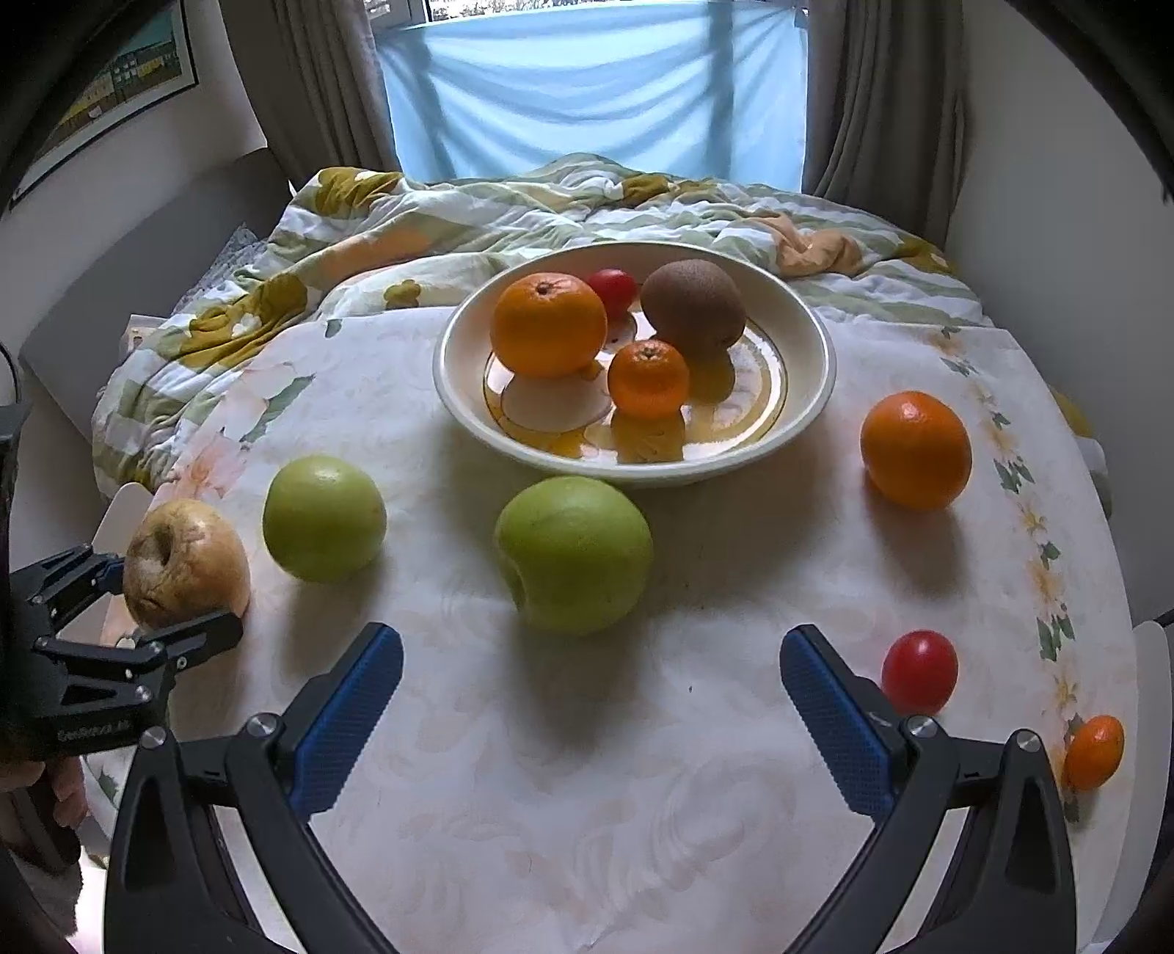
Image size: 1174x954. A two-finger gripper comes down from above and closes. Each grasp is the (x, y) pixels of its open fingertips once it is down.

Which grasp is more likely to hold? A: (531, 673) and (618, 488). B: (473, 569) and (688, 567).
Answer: B

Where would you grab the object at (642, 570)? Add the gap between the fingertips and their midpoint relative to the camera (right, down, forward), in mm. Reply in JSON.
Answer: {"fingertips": [[478, 594], [678, 545]], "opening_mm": 73, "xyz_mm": [-3, 24, 156]}

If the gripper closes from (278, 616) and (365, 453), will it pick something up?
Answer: Yes

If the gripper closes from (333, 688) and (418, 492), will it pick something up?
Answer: No

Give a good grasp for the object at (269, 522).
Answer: [[277, 598], [392, 471]]

